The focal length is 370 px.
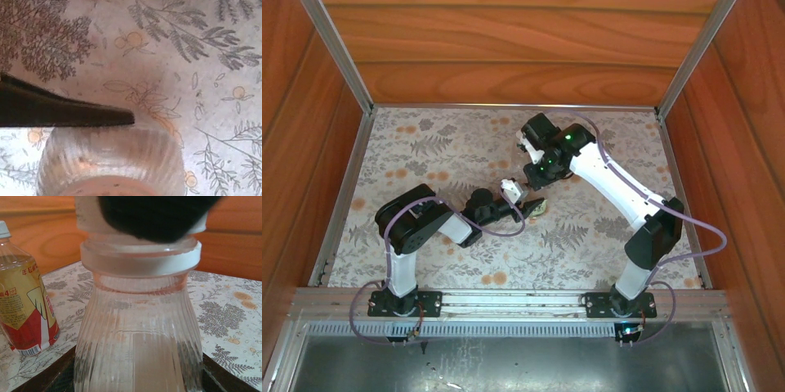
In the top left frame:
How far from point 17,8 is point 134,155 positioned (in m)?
0.19

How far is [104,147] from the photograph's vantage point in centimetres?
13.6

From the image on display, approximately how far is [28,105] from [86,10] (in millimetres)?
161

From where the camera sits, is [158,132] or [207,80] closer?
[158,132]

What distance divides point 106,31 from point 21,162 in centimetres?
12.2

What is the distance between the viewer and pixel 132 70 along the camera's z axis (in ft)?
0.93

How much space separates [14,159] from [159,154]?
175mm

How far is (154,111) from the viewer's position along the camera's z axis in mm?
284

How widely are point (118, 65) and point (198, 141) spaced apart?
0.09 m

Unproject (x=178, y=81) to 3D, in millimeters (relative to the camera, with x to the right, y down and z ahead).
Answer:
(36, -12, 285)

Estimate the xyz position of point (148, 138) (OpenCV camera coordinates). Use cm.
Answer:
(0.6, 1.6, 14.7)

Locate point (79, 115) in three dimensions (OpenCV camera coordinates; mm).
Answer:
(-20, 7, 140)

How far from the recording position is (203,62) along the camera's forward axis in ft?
0.93

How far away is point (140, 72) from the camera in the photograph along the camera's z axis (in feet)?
0.93

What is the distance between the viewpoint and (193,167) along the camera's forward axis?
0.29 m

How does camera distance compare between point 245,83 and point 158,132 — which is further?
point 245,83

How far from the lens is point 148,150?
0.14m

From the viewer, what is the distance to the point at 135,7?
0.28 meters

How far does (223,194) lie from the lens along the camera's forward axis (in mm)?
292

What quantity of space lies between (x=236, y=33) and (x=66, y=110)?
0.609 feet
